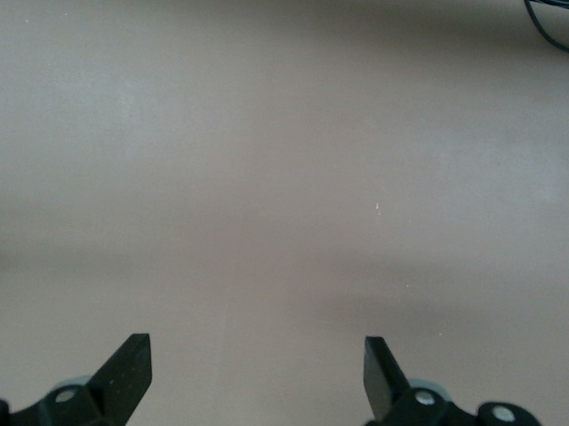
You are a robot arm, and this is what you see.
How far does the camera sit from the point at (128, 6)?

524 mm

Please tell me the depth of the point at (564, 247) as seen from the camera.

584 mm

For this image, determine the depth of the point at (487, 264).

583 mm

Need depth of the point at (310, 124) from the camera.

550 mm

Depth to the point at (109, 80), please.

534 mm

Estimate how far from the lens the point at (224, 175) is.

555 mm

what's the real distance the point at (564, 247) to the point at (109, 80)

760 mm

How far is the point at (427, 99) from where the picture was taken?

551 mm

